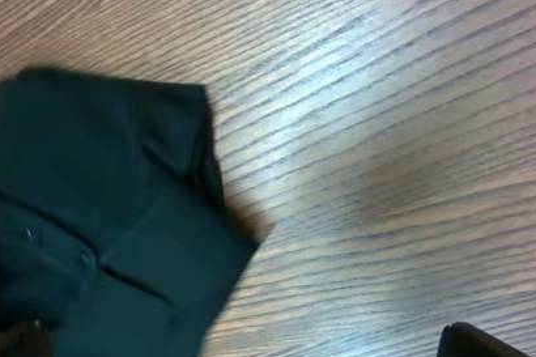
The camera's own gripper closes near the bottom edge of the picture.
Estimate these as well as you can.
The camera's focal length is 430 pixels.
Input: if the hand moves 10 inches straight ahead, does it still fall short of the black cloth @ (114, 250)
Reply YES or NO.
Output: NO.
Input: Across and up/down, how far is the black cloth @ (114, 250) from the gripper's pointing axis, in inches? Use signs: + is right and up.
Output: [-3.6, -3.5]
